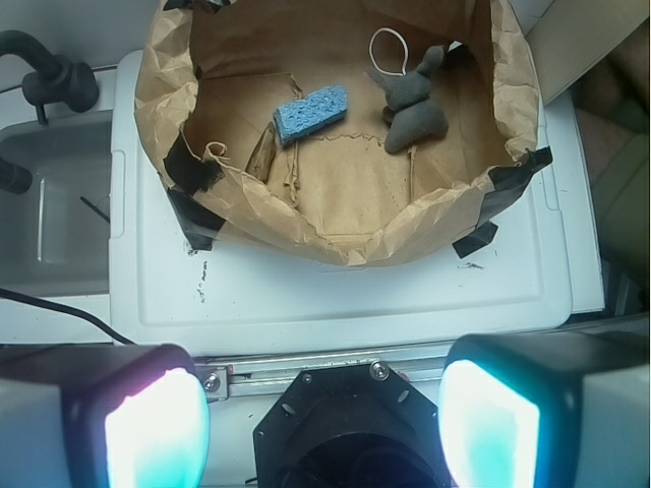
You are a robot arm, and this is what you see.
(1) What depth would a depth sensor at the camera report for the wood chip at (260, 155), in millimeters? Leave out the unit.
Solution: 288
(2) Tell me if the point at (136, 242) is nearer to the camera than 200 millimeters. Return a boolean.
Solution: false
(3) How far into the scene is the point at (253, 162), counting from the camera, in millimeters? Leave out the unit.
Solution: 289
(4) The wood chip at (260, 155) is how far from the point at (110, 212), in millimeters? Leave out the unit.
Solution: 149
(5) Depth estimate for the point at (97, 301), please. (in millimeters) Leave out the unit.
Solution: 296
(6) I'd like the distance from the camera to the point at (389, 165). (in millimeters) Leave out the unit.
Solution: 303
